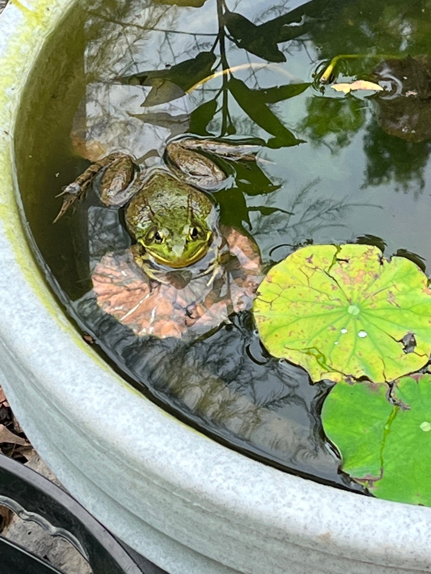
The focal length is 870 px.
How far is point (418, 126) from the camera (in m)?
0.658
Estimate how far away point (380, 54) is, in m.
0.697
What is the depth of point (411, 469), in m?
0.494
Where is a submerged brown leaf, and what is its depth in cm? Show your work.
Pixel: (178, 291)
Endpoints: (97, 302), (261, 278)
Size in the image = sqrt((261 - 97)^2 + (302 - 278)^2) = 166 px
Actual size: about 11.0 cm
Depth = focal length * actual size / size in the image = 870 * 11.0 / 166 = 57.7 cm
